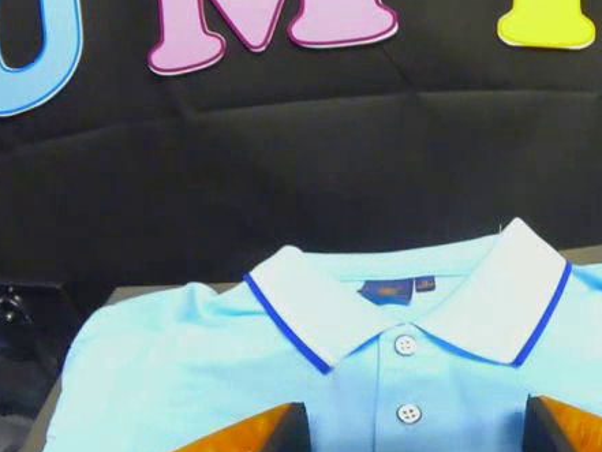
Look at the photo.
Pixel <253, 141> — depth?
Answer:
about 644 mm
The light blue polo shirt located at <432, 369> — depth?
Answer:
about 179 mm
Pixel <295, 328> — depth?
Answer:
about 219 mm
Pixel <340, 194> — depth?
Answer:
about 676 mm
Pixel <283, 268> — depth?
Answer:
about 267 mm
Pixel <328, 64> — depth?
Answer:
about 583 mm
what depth is pixel <382, 29> at
Answer:
about 552 mm
